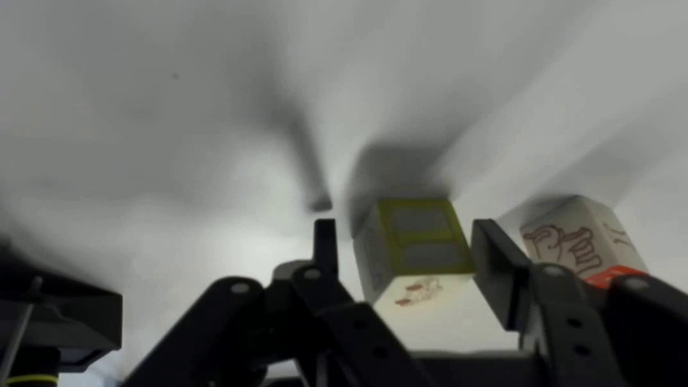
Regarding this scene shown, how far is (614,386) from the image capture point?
7.9 centimetres

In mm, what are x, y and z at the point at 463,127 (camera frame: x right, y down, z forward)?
(36, -20, 143)

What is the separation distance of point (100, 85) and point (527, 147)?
12.8cm

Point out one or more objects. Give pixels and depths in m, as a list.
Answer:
- block [421,241]: 0.161 m
- white table [665,110]: 0.155 m

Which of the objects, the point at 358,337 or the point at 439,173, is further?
the point at 439,173

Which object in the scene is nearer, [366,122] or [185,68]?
[185,68]

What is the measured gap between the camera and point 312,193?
158mm

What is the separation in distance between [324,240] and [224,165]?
0.04 metres

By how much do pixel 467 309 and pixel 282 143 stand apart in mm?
203

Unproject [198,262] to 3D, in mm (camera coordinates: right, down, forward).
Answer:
(-58, 27, 185)

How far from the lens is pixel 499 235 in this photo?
0.15 meters

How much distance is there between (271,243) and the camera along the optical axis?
0.598 ft

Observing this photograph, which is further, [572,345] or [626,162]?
[626,162]

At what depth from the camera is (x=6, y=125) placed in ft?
0.36

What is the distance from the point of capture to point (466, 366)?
0.10 meters

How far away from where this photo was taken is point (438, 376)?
0.09 metres

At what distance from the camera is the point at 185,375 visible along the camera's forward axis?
0.09m

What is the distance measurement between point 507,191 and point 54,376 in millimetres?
183
